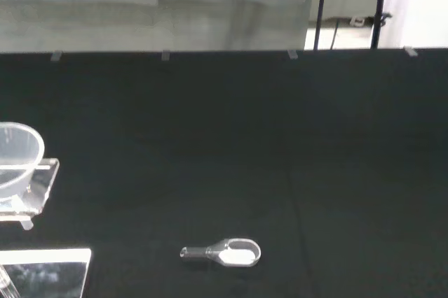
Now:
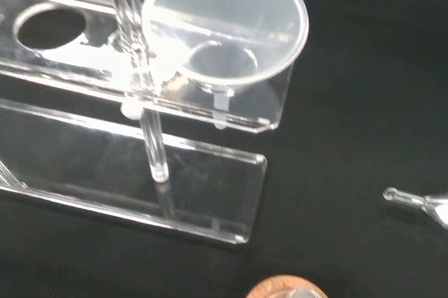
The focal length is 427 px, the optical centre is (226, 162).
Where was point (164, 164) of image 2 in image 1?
[3, 273]
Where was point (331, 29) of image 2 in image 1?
[140, 149]
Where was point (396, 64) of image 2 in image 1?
[187, 164]
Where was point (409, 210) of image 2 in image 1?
[201, 260]
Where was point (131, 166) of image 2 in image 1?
out of view
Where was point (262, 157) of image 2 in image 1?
[87, 250]
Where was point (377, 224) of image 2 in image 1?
[177, 275]
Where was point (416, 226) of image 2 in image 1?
[205, 269]
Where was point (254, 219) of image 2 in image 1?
[83, 296]
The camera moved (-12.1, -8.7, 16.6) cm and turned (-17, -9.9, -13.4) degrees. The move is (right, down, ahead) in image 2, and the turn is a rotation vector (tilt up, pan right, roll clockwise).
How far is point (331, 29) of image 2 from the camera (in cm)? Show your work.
Same point in image 1: (140, 149)
Lens distortion: small
With the camera's turn undone = (140, 149) rotated by (17, 9.9, 13.4) degrees = (233, 7)
Disparity in x = 233 - 331 = -98 px
Pixels from centre = 233 - 226 = 7 px
Depth = (focal length * move right - pixels from centre * move ahead) / disparity = (427 * (-12.1) - 7 * 16.6) / (-98) = (-5166.7 - 116.2) / (-98) = -5282.9 / (-98) = 53.9 cm
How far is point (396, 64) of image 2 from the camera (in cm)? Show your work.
Same point in image 1: (187, 164)
Lens distortion: small
With the camera's turn undone = (187, 164) rotated by (17, 9.9, 13.4) degrees = (277, 34)
Disparity in x = 277 - 396 = -119 px
Pixels from centre = 277 - 226 = 51 px
Depth = (focal length * move right - pixels from centre * move ahead) / disparity = (427 * (-12.1) - 51 * 16.6) / (-119) = (-5166.7 - 846.6) / (-119) = -6013.3 / (-119) = 50.5 cm
